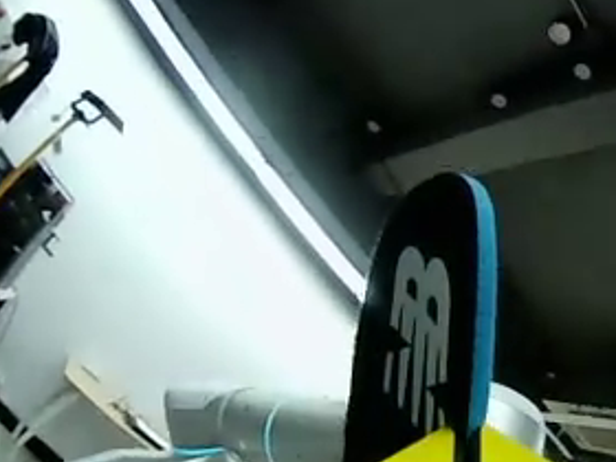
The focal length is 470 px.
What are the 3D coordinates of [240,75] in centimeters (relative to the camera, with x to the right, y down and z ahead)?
(-50.6, -103.6, 304.0)

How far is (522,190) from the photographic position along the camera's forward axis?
268.2 cm

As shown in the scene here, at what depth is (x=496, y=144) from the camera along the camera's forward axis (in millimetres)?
2256

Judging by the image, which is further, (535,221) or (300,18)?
(300,18)

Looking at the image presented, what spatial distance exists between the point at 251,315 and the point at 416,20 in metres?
2.17

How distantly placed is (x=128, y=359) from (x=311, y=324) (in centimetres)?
137.9

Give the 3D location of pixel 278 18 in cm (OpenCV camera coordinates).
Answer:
(-30.9, -153.5, 317.7)

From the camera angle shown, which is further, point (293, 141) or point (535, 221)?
point (293, 141)

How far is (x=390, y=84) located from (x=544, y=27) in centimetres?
115.9

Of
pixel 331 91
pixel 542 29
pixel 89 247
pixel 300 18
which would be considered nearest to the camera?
pixel 542 29

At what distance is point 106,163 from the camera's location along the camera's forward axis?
2839 mm

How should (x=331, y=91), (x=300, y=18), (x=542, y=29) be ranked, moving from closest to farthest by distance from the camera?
(x=542, y=29)
(x=300, y=18)
(x=331, y=91)

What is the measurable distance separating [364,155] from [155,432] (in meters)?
2.32

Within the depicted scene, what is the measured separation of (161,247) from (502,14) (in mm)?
2437

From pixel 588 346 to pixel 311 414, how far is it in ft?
11.52

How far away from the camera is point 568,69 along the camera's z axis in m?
1.93

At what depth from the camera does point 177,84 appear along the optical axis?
315.9 centimetres

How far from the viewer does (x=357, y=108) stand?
328.2cm

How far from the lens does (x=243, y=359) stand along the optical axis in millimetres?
3119

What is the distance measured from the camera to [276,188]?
3.05 meters

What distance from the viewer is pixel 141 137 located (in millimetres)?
2979

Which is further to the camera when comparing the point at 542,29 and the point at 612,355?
the point at 612,355

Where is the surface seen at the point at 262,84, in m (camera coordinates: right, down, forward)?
(-0.354, -0.990, 3.097)
